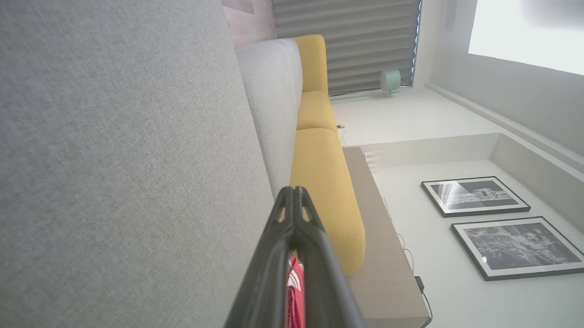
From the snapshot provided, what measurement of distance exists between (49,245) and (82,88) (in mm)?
94

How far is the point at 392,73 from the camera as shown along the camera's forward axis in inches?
120.99

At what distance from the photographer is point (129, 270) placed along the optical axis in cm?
16.1

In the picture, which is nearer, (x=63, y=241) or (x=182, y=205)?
(x=63, y=241)

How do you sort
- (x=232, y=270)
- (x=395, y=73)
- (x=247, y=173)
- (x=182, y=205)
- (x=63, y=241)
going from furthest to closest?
(x=395, y=73) → (x=247, y=173) → (x=232, y=270) → (x=182, y=205) → (x=63, y=241)

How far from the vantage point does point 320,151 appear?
139.8cm

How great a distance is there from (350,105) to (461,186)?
64.59 inches

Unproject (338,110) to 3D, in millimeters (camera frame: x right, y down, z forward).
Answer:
(627, -624, 2927)

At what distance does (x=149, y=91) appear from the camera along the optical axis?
0.605 ft

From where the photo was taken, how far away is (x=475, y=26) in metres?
2.352

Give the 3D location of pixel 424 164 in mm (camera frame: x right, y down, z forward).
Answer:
(1296, 72, 2140)

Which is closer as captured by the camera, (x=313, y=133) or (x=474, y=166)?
(x=313, y=133)

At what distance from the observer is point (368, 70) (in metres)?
3.421

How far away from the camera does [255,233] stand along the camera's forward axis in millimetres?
398

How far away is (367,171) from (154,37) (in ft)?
5.532

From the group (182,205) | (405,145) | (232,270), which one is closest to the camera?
(182,205)

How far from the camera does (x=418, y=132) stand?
2139mm

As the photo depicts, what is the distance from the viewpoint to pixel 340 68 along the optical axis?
3421 millimetres

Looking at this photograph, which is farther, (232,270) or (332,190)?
(332,190)

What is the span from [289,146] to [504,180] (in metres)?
2.079

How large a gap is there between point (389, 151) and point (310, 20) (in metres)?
2.248

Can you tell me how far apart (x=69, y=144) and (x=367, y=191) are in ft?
5.063

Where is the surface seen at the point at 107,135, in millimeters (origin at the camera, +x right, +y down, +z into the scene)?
(-124, -15, 148)
